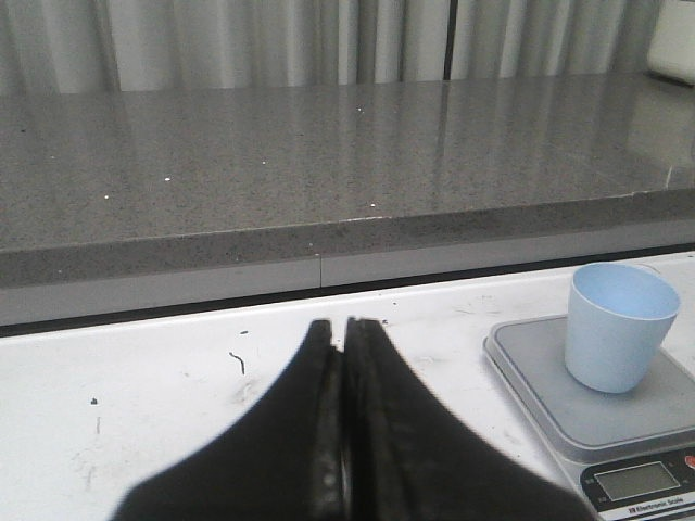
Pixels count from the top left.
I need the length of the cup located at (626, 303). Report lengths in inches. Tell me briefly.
About 4.0 inches, I think.
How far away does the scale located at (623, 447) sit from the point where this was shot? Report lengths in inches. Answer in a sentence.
It's about 15.1 inches away.
